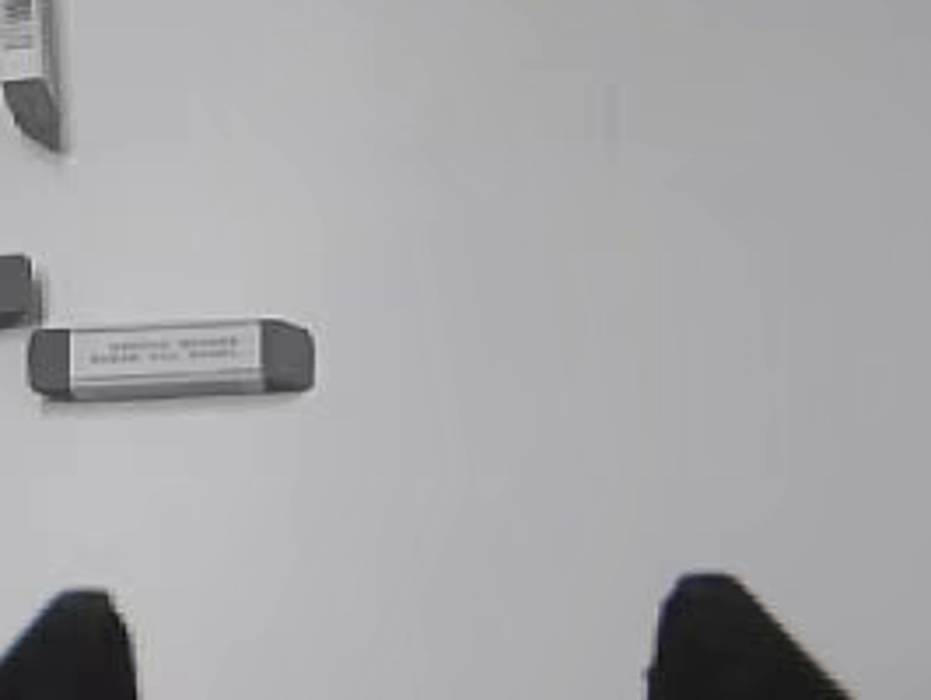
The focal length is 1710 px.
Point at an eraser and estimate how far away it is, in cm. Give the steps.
Pixel: (190, 358)
Edges: (29, 367), (312, 354)
Span in the image = √((312 - 29)² + (367 - 354)²) = 283 px
Actual span ≈ 6.4 cm
Depth = focal length · actual span / span in the image = 1710 · 6.4 / 283 = 38.7 cm
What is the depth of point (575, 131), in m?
0.42
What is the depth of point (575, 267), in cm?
41.0
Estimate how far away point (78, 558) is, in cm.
38.4
